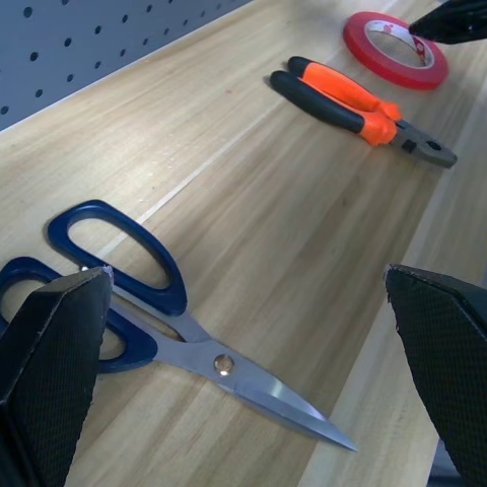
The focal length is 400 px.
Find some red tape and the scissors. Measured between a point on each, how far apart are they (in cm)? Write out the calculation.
Red tape: pixel (426, 76), depth: about 38.5 cm
Scissors: pixel (318, 88), depth: about 33.2 cm
Offset across the image: about 12.5 cm
Depth offset = 38.5 - 33.2 = 5.3 cm
Total distance = sqrt(offset across the image^2 + depth offset^2) = sqrt(12.5^2 + 5.3^2) = 13.6 cm
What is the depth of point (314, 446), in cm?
17.5
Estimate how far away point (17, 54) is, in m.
0.210
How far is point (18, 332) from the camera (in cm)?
6.9
